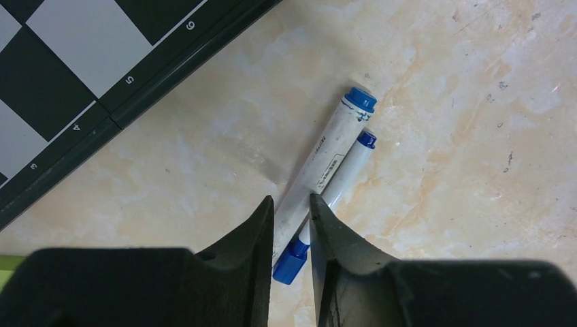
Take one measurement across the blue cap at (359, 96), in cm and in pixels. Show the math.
True span ≈ 1.3 cm
Edges: (349, 91), (374, 105)
Span in the image = √((374 − 349)² + (105 − 91)²) = 29 px
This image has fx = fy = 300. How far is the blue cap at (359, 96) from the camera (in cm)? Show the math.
Depth = focal length × true span ÷ span in the image = 300 × 1.3 ÷ 29 = 13.4 cm
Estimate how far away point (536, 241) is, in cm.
16.9
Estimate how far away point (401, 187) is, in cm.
15.9
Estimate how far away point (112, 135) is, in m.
0.13
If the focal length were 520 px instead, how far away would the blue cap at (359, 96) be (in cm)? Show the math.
Depth = focal length × true span ÷ span in the image = 520 × 1.3 ÷ 29 = 23.3 cm
